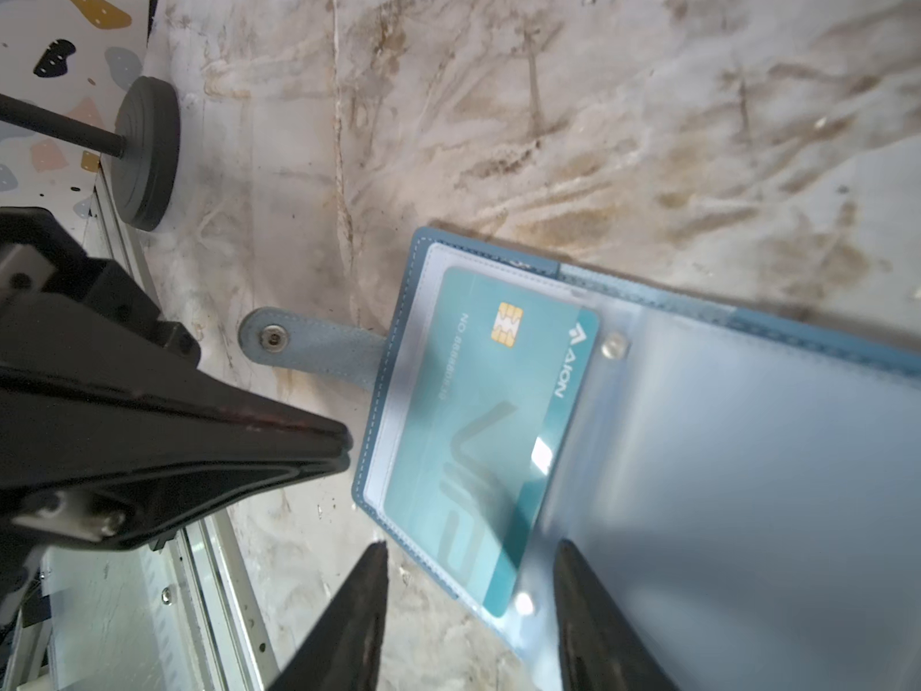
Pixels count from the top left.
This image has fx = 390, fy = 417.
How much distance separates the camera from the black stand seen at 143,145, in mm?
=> Approximately 290 millimeters.
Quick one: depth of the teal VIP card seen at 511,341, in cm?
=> Around 11.2 centimeters.
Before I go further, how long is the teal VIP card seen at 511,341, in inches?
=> I'd guess 3.4 inches.
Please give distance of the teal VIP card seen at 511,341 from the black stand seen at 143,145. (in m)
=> I'd say 0.342 meters.
